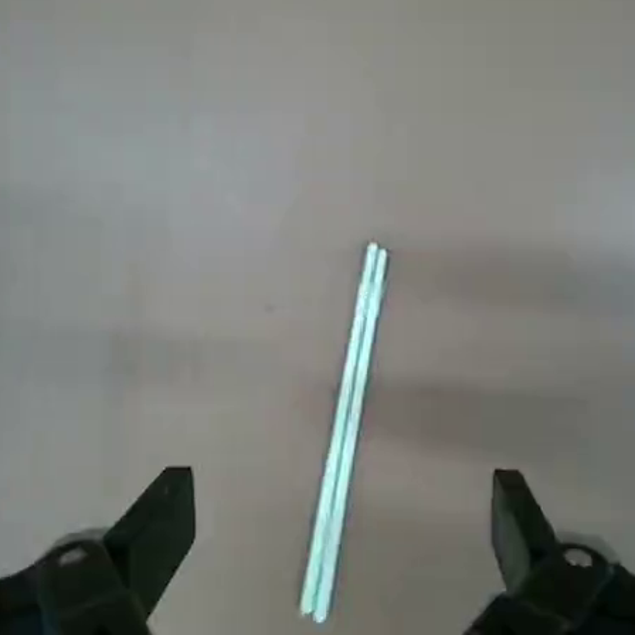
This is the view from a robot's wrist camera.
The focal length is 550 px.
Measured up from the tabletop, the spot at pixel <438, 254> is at 0.0 cm.
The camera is 30.7 cm above the tabletop.
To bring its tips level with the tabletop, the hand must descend 15.8 cm.
